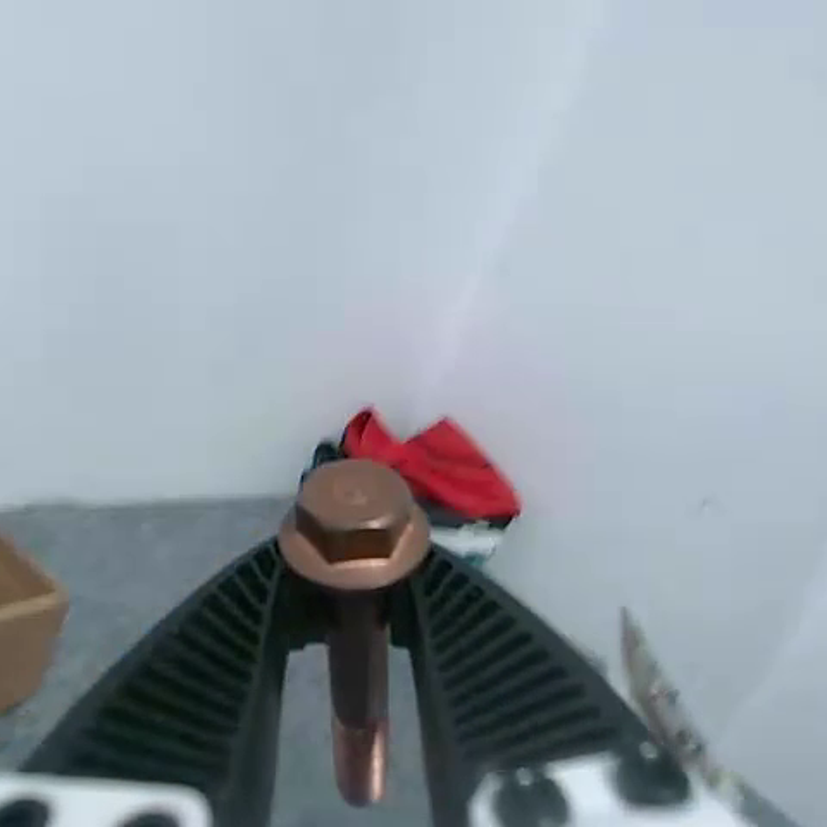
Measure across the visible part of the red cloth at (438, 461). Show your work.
Real size ≈ 19.3 cm
Edge pixels: (358, 414), (518, 508)
Size in pixels = √((518 − 358)² + (508 − 414)²) = 186 px
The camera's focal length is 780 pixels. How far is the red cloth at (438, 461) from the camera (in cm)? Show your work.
Distance = focal length × real size / size in pixels = 780 × 19.3 / 186 = 80.9 cm
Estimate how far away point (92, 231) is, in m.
0.528
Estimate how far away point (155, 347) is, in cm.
60.4
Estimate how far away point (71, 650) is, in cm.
46.8
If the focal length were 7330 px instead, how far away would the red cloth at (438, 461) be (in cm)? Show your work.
Distance = focal length × real size / size in pixels = 7330 × 19.3 / 186 = 760.6 cm
